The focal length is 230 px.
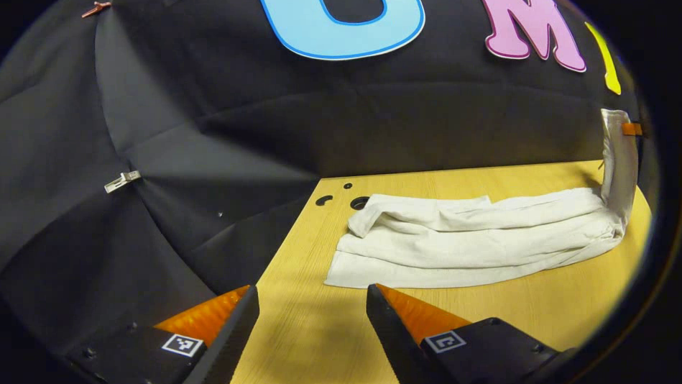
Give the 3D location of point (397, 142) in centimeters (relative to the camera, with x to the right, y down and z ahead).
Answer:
(13.8, -13.5, 53.3)

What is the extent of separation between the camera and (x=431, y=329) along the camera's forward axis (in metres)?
0.087

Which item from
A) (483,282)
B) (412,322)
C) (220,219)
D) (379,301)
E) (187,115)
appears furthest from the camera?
(220,219)

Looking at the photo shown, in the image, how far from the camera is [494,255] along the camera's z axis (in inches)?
11.83

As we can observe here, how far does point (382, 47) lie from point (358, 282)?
0.463m

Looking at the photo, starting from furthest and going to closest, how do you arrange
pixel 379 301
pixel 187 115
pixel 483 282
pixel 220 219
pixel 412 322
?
pixel 220 219 → pixel 187 115 → pixel 483 282 → pixel 379 301 → pixel 412 322

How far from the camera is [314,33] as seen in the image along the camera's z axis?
0.333 metres

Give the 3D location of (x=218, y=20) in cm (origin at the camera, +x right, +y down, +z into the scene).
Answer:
(-24.1, -41.7, 30.2)

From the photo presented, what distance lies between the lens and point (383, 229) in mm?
433

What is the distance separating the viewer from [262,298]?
0.331 meters

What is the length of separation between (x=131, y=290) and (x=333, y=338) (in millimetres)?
625

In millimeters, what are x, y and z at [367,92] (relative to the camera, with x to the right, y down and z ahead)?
(61, -232, 433)

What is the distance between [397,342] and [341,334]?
0.700ft

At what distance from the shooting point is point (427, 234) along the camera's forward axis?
378 millimetres

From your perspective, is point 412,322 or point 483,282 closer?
point 412,322

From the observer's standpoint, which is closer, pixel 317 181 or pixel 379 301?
pixel 379 301

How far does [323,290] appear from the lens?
13.08 inches

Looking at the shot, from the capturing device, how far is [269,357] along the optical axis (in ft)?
0.739

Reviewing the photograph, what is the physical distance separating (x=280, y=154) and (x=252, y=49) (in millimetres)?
320

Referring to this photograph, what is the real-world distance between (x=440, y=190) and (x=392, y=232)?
0.658 ft

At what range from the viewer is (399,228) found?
41.1cm

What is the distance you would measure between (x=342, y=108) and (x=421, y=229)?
0.325 metres
